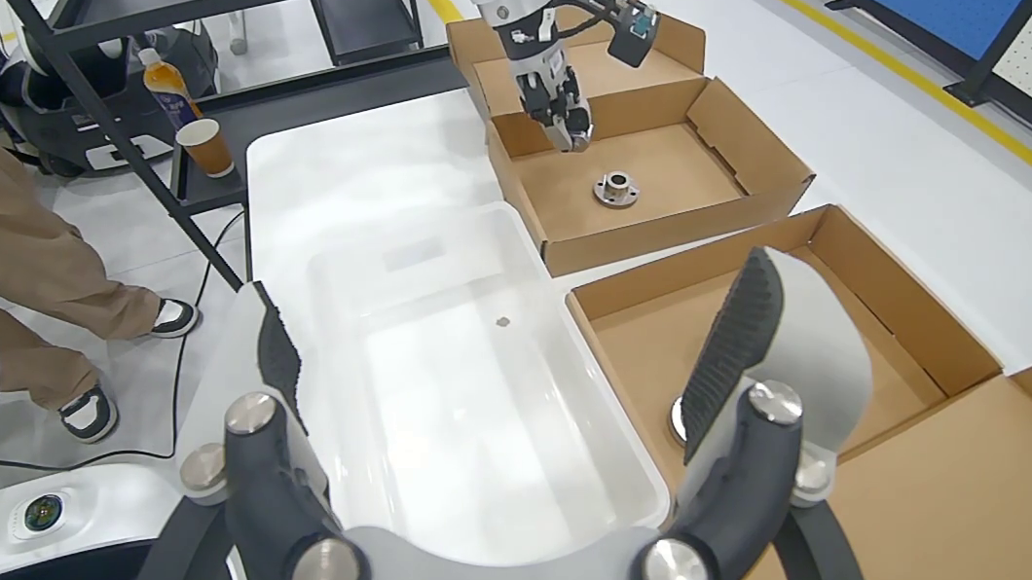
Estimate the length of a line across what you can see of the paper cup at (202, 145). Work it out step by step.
Real span ≈ 11.3 cm
Opposite edges: (193, 120), (215, 177)
Apparent span = √((215 - 193)² + (177 - 120)²) = 61 px
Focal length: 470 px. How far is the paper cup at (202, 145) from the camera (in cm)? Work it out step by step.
Distance from the camera = focal length × real span / apparent span = 470 × 11.3 / 61 = 87.1 cm
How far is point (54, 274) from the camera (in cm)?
84.0
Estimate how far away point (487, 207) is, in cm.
45.6
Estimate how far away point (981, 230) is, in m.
1.268
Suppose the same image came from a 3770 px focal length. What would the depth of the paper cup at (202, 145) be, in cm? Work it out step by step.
Distance from the camera = focal length × real span / apparent span = 3770 × 11.3 / 61 = 698.4 cm
